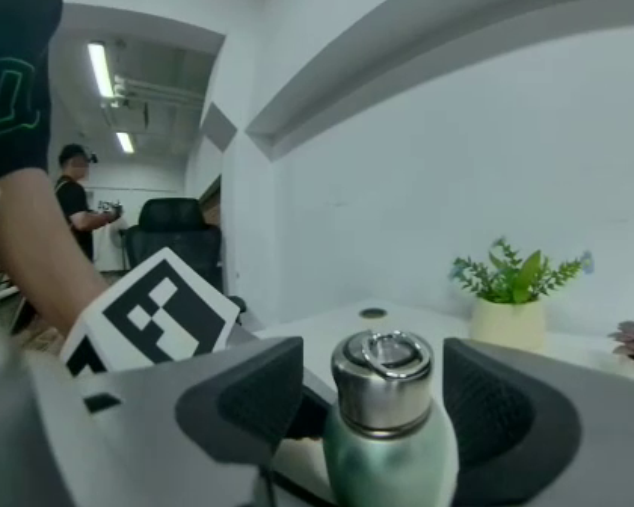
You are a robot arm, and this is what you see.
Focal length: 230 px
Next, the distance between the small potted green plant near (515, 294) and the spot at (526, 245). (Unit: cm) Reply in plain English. The small potted green plant near (515, 294) and the spot at (526, 245) are 13.3 centimetres apart.
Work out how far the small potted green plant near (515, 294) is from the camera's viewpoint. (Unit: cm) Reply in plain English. Seen from the camera, the small potted green plant near (515, 294) lies at a depth of 25.0 centimetres.
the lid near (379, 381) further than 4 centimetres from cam Yes.
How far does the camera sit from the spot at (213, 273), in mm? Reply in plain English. Relative to the camera, the spot at (213, 273) sits at a depth of 1288 millimetres.
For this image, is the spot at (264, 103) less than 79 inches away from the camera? Yes.
